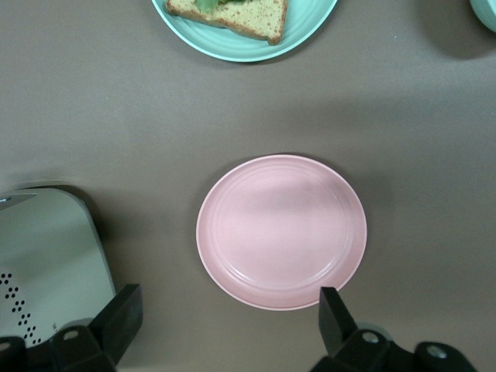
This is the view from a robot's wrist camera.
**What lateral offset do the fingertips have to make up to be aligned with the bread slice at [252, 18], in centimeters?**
right by 1.2 centimeters

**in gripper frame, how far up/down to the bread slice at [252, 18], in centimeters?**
up by 21.6 centimeters

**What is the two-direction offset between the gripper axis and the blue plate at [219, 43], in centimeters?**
left by 2.2 centimeters, up by 20.1 centimeters

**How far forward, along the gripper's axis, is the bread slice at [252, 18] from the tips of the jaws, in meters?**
approximately 0.145 meters

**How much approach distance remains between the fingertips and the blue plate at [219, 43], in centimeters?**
approximately 16.6 centimeters

